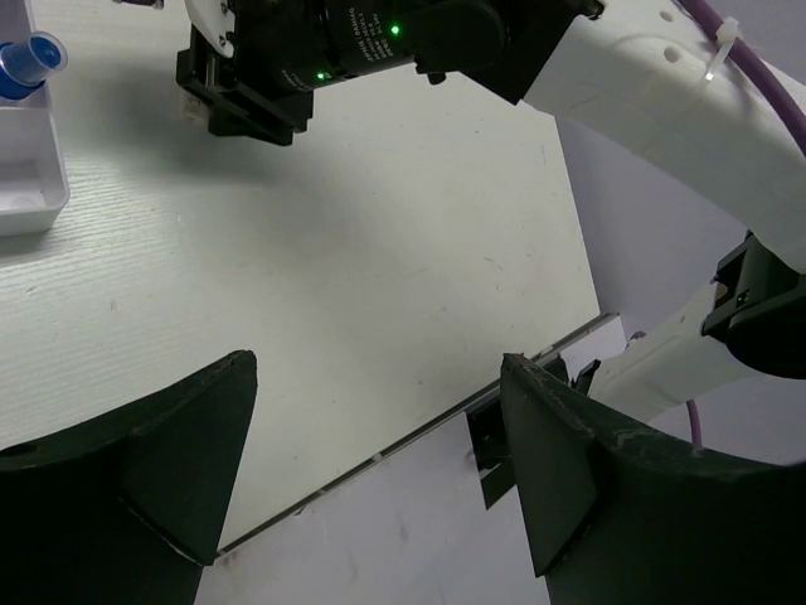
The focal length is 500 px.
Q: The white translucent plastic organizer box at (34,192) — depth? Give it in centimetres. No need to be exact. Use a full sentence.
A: The white translucent plastic organizer box sits about 32 centimetres away.
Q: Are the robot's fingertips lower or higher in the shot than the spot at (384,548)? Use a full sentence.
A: In the shot, the robot's fingertips appear higher than the spot at (384,548).
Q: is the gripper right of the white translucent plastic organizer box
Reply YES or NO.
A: YES.
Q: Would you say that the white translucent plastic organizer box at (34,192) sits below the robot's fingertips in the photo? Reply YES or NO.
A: NO.
